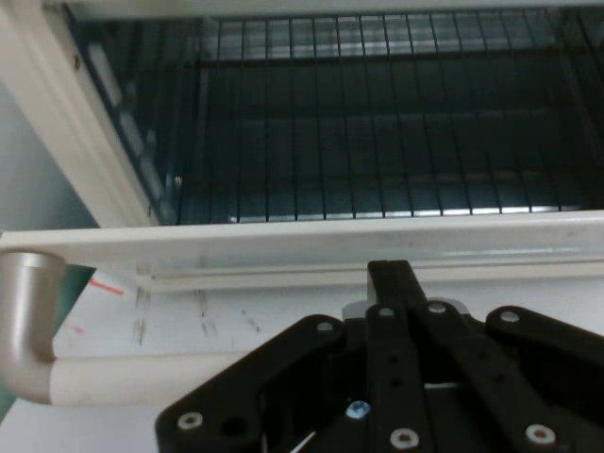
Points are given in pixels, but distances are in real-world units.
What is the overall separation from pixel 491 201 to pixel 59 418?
1.242ft

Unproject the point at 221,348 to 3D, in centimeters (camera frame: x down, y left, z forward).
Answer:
(9.8, 6.4, 45.3)

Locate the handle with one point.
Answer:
(113, 377)

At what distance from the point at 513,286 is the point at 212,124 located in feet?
0.99

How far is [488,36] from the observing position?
567 mm

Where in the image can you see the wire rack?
(377, 142)

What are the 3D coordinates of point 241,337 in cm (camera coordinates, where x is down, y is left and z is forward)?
(9.0, 4.9, 46.0)

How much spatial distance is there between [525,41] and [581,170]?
150mm

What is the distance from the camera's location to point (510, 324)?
14.2cm

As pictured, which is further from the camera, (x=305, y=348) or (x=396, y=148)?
(x=396, y=148)

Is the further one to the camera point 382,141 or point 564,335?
point 382,141

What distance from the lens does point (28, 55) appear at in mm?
245

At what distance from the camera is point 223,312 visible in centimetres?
47.2

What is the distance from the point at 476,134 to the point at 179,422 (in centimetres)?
47.2

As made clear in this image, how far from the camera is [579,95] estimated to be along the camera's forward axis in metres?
0.54

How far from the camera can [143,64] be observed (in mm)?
366

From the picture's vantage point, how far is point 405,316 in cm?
14.5

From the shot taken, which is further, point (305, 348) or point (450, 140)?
point (450, 140)

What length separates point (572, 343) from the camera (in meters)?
0.13
